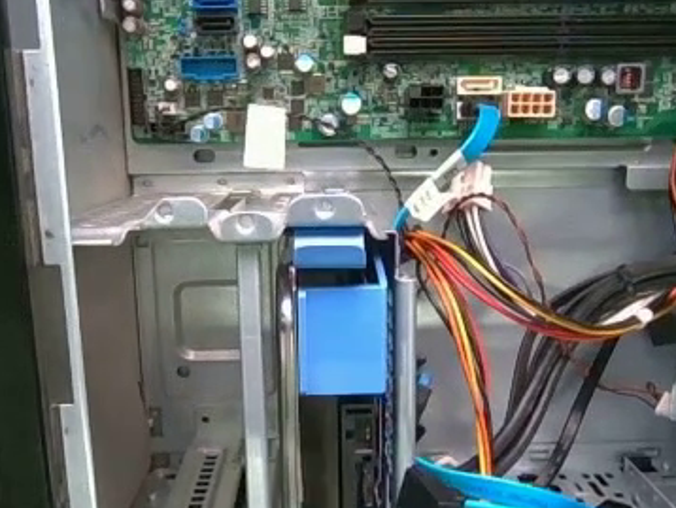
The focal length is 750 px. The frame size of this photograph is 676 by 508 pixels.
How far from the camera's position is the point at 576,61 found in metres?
0.31

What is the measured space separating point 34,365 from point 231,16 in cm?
18.5

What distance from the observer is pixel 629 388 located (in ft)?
1.15

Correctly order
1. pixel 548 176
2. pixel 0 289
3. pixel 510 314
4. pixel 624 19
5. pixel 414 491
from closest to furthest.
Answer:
pixel 0 289 → pixel 414 491 → pixel 510 314 → pixel 624 19 → pixel 548 176

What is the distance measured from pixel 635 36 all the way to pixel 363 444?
211mm

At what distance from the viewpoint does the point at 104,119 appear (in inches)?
11.22

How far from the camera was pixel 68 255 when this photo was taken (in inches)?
6.50

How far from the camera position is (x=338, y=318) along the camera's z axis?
0.18 m

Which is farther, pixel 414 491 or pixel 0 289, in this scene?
pixel 414 491

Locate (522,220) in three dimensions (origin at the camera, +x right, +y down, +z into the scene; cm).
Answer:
(8.1, -1.5, 33.5)

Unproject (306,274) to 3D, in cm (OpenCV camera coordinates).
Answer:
(-0.7, 0.5, 17.7)

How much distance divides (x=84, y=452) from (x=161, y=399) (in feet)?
0.57

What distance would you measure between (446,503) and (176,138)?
19.9 cm

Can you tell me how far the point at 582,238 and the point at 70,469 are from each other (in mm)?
246

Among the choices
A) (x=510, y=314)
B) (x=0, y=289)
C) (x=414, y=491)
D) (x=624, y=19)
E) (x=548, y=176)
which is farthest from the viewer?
(x=548, y=176)

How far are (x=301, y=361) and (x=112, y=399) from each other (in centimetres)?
12.9

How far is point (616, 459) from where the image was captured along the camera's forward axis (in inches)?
13.94

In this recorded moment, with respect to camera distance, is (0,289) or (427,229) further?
(427,229)

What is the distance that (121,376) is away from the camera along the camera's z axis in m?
0.30

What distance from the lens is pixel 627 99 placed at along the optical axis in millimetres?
316

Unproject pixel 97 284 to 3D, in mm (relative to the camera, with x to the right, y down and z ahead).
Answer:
(-89, 11, 274)

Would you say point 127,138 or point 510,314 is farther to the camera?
point 127,138

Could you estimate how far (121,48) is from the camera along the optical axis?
30.6cm
